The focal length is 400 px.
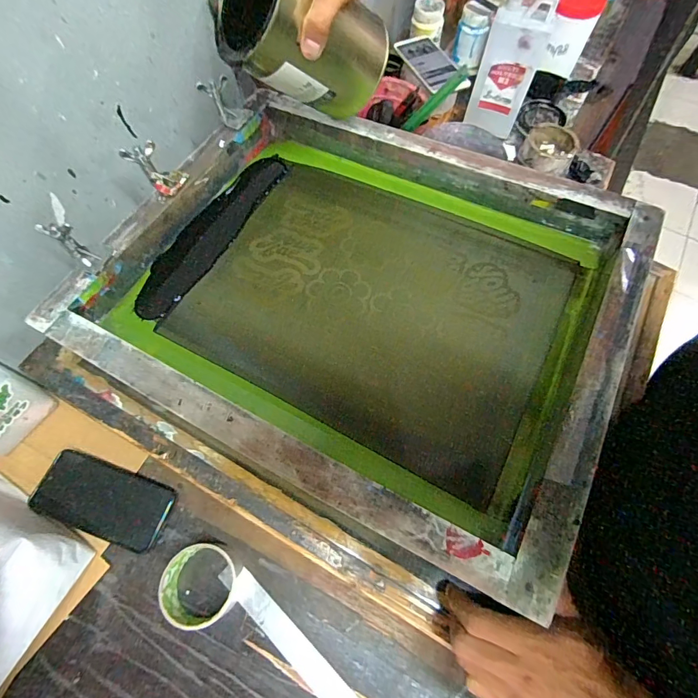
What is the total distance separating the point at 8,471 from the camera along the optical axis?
522 millimetres

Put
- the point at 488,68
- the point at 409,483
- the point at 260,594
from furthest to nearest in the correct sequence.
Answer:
1. the point at 488,68
2. the point at 260,594
3. the point at 409,483

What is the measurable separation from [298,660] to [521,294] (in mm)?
476

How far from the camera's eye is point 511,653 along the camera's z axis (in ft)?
0.97

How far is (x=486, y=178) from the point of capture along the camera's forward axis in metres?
0.45

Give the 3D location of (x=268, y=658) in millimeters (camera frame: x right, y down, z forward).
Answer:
(-91, 351, 458)

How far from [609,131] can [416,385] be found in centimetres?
255.6

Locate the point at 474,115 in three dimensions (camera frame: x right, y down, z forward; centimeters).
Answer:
(24.4, -45.2, 78.3)

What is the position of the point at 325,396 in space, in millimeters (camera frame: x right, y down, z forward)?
(-23, 45, 385)

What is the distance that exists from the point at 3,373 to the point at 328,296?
1.350 feet

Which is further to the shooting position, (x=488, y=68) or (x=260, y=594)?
(x=488, y=68)

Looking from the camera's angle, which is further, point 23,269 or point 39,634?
point 23,269

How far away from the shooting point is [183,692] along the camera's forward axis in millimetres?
447

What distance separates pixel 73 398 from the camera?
1.350ft

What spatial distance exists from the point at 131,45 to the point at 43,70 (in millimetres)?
114

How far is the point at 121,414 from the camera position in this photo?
41.0 centimetres

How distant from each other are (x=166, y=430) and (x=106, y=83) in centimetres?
42.3

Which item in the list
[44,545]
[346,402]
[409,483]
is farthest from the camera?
[44,545]

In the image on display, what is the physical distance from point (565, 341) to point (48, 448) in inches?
25.25

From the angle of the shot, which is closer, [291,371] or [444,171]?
[291,371]

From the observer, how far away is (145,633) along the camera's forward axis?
1.527 ft

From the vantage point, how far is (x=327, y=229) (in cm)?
47.6

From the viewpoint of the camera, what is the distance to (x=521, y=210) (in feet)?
1.53
